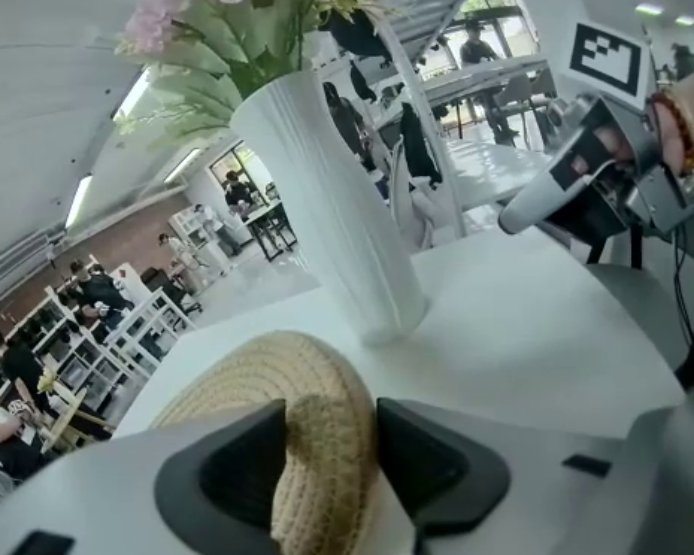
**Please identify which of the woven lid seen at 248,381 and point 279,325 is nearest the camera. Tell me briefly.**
The woven lid seen at 248,381 is closer.

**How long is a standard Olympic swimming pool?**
A standard Olympic swimming pool is 50 metres long.

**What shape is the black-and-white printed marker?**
Square

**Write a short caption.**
A gripper holds a woven straw item over a white table in a busy workspace.

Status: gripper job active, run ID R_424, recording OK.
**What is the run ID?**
R_424

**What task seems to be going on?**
Handling a woven straw item with a gripper

